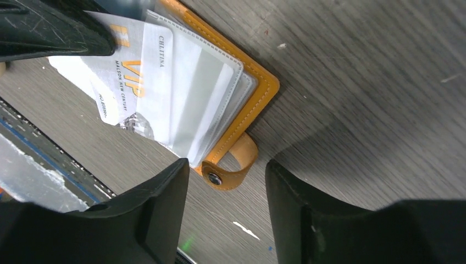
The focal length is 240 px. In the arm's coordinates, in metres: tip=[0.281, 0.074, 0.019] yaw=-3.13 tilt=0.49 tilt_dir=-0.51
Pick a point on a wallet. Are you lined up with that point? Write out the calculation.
Wallet: at (235, 143)
Going straight down, the gripper lands at: (225, 163)
Offset right in the picture ≈ 0.002 m
Offset up in the picture ≈ 0.010 m
Picture right, in the arm's axes = (cos(yaw), sin(yaw)) = (cos(-3.13), sin(-3.13)) = (-1.000, -0.012)
Picture up, in the arm's axes = (-sin(yaw), cos(yaw)) = (0.012, -1.000)
Move = offset right × picture right + offset up × picture up = 0.002 × (-1.000, -0.012) + 0.010 × (0.012, -1.000) = (-0.002, -0.010) m
New position = tip + move = (0.281, 0.074) + (-0.002, -0.010) = (0.279, 0.064) m
Length of the move = √((-0.002)² + (-0.010)²) = 0.010 m
Lined up (within 0.02 m)? 0.010 < 0.02, so yes
